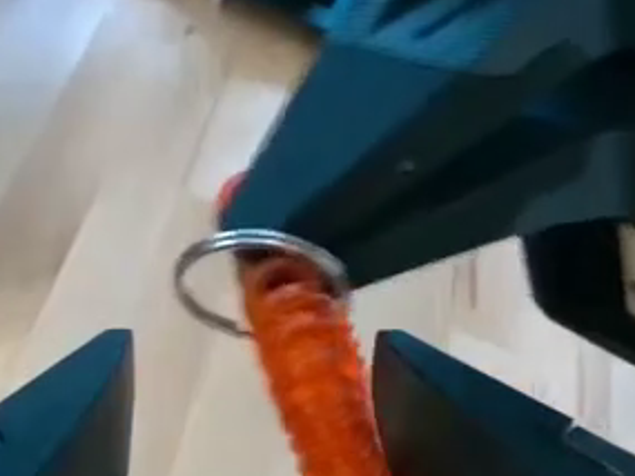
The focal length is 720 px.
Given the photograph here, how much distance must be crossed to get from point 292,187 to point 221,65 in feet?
1.410

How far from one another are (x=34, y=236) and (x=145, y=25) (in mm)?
193

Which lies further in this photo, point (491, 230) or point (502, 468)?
point (491, 230)

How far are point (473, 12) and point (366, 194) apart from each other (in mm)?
29

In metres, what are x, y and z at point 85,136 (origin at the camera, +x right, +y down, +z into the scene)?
(-0.144, -0.063, 0.432)

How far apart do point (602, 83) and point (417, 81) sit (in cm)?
3.8

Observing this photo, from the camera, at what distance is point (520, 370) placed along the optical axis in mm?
484

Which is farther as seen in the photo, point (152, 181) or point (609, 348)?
point (152, 181)

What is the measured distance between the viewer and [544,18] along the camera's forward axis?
0.331ft

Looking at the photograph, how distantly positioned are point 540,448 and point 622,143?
59mm

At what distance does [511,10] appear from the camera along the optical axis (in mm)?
99

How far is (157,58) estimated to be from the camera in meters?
0.488

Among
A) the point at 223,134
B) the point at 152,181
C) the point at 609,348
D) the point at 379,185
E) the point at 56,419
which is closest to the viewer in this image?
the point at 56,419

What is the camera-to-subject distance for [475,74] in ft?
0.325

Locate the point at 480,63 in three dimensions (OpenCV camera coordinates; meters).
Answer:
(0.020, -0.023, 0.099)

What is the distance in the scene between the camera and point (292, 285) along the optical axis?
9.5cm

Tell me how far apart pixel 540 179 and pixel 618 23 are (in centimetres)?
2.3

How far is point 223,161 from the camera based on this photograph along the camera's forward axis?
468 mm

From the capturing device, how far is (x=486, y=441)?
7.6cm

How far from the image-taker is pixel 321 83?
110mm

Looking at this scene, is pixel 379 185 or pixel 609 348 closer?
pixel 379 185

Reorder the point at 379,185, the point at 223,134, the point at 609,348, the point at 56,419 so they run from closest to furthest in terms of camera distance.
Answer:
the point at 56,419 → the point at 379,185 → the point at 609,348 → the point at 223,134

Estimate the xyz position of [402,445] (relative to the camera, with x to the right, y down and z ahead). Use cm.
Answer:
(1.0, 2.7, 9.6)
